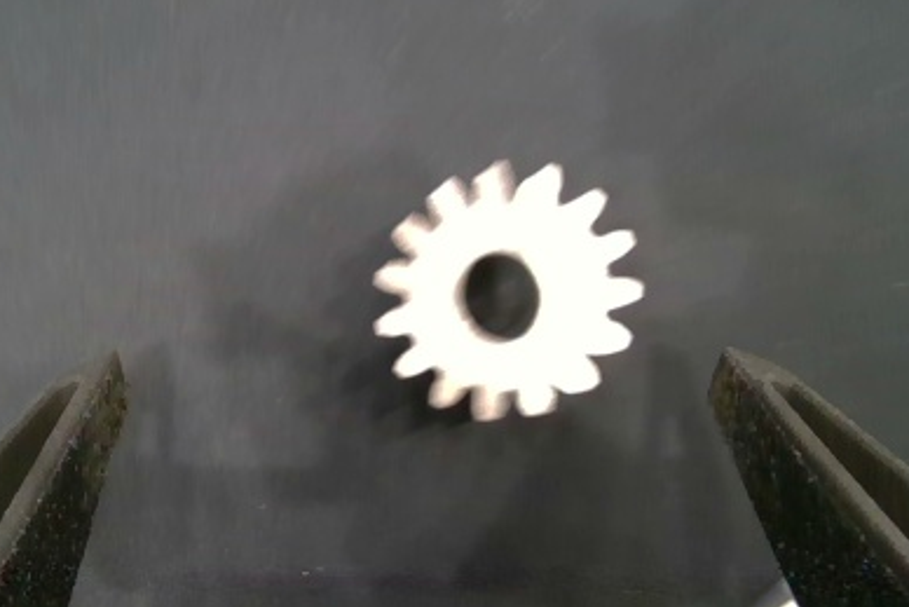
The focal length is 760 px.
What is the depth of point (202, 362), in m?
0.158
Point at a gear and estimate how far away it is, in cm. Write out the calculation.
Position in the image: (507, 221)
Endpoints: (428, 207), (595, 385)
Apparent span = √((595 − 428)² + (385 − 207)²) = 244 px
Actual span ≈ 4.2 cm
Distance = focal length × actual span ÷ apparent span = 760 × 4.2 ÷ 244 = 13.1 cm
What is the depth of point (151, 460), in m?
0.162
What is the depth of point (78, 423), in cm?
10.6
